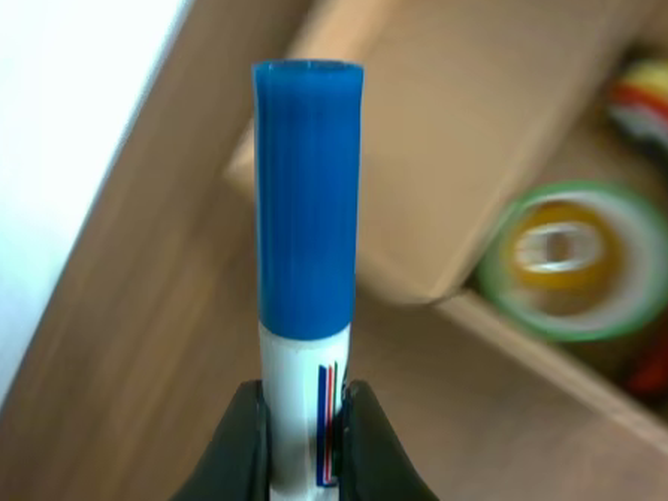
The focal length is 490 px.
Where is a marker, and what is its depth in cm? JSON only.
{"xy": [305, 88], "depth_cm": 6.3}
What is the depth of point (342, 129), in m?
0.066
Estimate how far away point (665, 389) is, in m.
0.297
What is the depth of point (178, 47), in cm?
42.5
